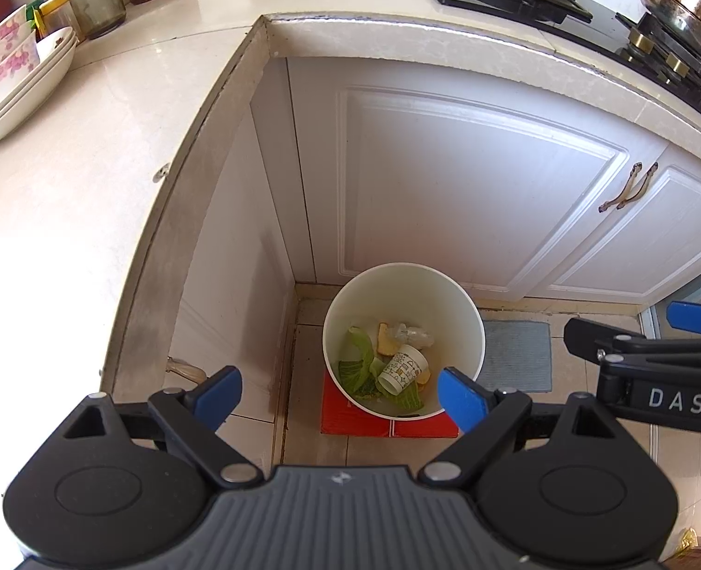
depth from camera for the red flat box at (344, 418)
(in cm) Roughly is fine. 71 cm
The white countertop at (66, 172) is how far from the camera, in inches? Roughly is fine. 6 in
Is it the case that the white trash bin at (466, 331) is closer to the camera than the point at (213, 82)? no
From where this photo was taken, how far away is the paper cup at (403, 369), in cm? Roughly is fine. 64 cm
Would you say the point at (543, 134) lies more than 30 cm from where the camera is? yes
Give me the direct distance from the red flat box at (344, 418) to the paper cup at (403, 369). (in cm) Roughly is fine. 19 cm
